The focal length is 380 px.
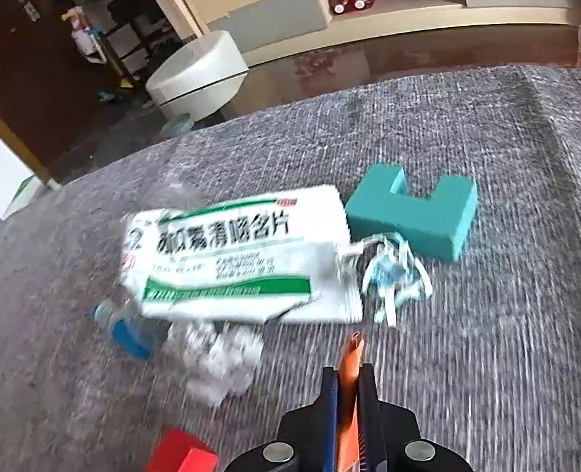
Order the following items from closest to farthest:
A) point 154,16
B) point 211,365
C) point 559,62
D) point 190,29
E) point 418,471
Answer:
point 418,471 → point 211,365 → point 559,62 → point 190,29 → point 154,16

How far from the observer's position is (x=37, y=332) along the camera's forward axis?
0.289 metres

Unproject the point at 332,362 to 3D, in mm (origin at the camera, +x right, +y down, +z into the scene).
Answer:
(18, 56, 163)

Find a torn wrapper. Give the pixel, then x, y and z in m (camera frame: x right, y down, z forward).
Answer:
(393, 276), at (0.042, 0.016, 0.152)

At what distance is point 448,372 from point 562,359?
50 mm

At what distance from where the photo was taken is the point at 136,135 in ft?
1.479

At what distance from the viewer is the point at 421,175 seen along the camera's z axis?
211mm

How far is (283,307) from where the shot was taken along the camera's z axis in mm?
164

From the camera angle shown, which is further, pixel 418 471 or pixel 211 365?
pixel 211 365

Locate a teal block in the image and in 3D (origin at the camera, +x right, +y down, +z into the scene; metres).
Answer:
[412, 215], at (0.056, -0.011, 0.170)

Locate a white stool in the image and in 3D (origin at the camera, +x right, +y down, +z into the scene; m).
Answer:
(196, 73), at (-0.306, -0.517, 1.101)

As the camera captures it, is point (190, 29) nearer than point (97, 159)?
No

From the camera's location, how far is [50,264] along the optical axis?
0.350m

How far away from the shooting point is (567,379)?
0.369 feet

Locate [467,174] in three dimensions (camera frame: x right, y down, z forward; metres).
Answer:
(0.099, -0.037, 0.197)

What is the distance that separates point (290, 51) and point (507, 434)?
1.502 meters

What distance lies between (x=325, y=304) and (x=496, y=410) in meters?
0.087

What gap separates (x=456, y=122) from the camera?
0.228 metres

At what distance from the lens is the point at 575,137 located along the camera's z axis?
17.9cm

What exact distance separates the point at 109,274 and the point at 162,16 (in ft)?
6.035
